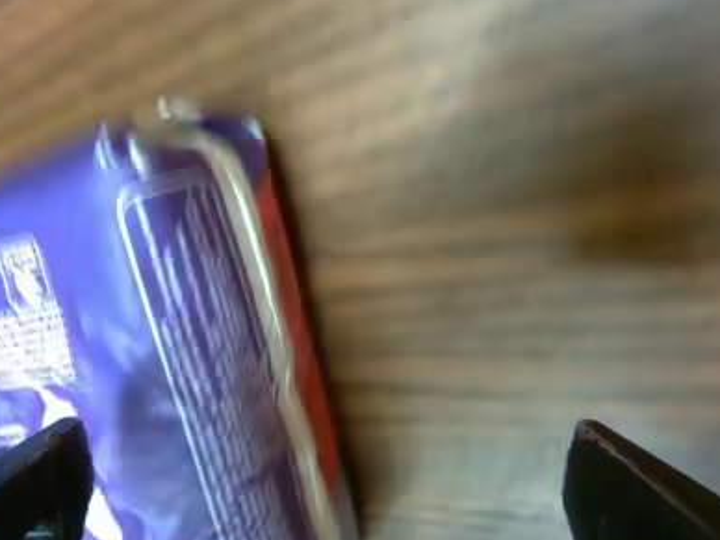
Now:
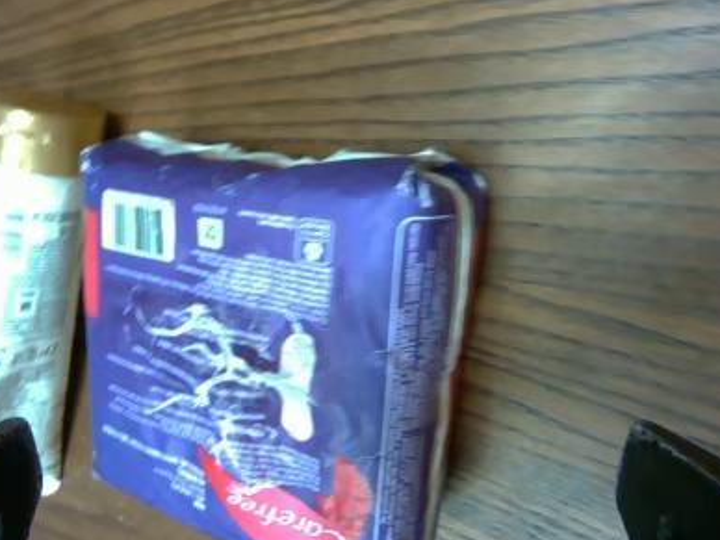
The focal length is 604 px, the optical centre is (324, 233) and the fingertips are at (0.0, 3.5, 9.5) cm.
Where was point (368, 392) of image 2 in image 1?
[166, 451]
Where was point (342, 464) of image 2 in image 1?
out of view
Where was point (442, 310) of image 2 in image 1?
[232, 304]
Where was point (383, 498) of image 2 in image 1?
out of view
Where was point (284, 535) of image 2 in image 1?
out of view
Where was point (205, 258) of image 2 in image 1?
out of view
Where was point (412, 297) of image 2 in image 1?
[175, 301]
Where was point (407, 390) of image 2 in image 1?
[217, 430]
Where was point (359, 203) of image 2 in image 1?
[56, 198]
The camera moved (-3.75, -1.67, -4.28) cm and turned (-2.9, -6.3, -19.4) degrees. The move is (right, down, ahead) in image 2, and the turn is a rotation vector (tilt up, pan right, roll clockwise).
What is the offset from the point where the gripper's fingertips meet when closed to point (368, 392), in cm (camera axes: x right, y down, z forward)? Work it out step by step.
Match in image 1: (166, 451)
Lens distortion: small
Corrected for the turn = (166, 451) rotated by (2.9, 6.3, 19.4) degrees = (181, 361)
Disparity in x = 181 - 368 = -187 px
Pixels from centre = 181 - 324 = -143 px
Depth = (focal length · move right - pixels from centre · move ahead) / disparity = (604 · (-3.75) - (-143) · (-4.28)) / (-187) = (-2265 - 612.04) / (-187) = -2877.04 / (-187) = 15.4 cm
Right of the camera = (x - centre x) · depth / focal length = (368 - 324) · 15.4 / 604 = 1.1 cm
Down from the camera = (y - centre y) · depth / focal length = (392 - 233) · 15.4 / 604 = 4.1 cm
From the fingertips = (right, down, depth) - fingertips = (1.1, 4.1, 15.4) - (0.0, 3.5, 9.5) = (1.1, 0.6, 5.9) cm
Would closing now pinch that exact spot? no
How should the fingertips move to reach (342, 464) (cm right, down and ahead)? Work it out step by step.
Match in image 1: out of view, so can't triangulate
Depth by eye ≈ 15.9 cm
Right of the camera = (x - centre x) · depth / focal length = (342 - 324) · 15.9 / 604 = 0.5 cm
Down from the camera = (y - centre y) · depth / focal length = (464 - 233) · 15.9 / 604 = 6.1 cm
From the fingertips = (right, down, depth) - fingertips = (0.5, 6.1, 15.9) - (0.0, 3.5, 9.5) = (0.5, 2.6, 6.4) cm
Would closing now pinch that exact spot? no
